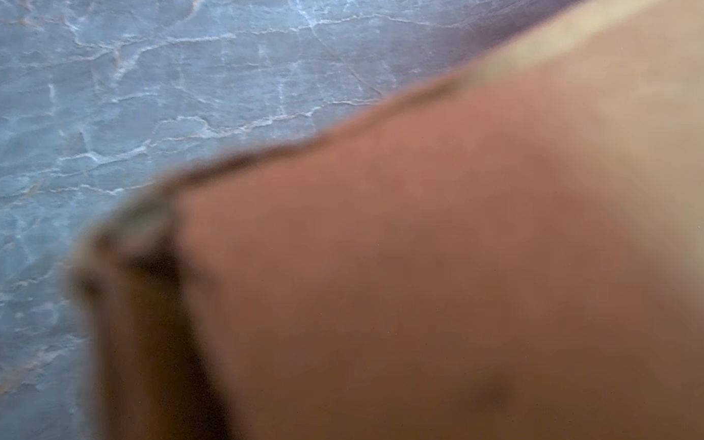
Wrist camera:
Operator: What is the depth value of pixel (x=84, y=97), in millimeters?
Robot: 226
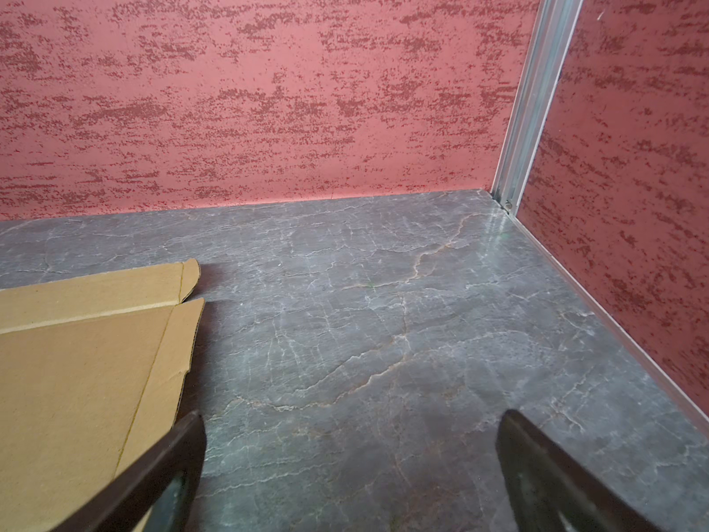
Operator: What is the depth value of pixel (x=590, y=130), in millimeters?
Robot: 339
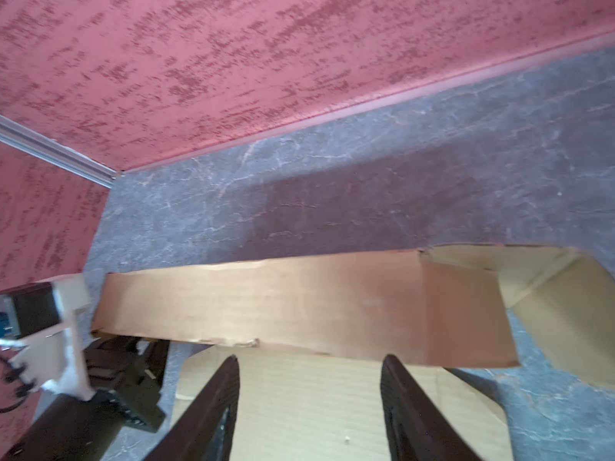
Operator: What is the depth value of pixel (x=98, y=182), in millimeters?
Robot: 666
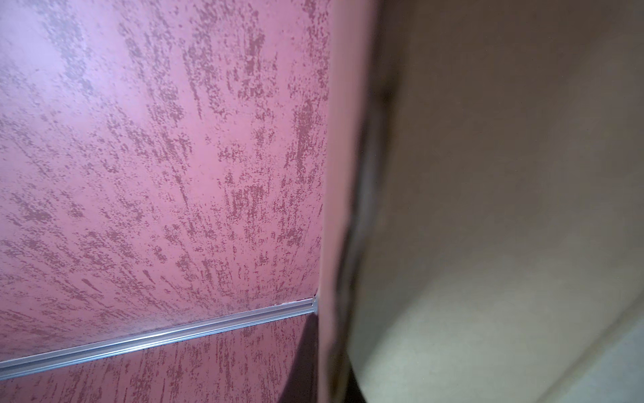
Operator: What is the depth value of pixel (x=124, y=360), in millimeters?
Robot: 631
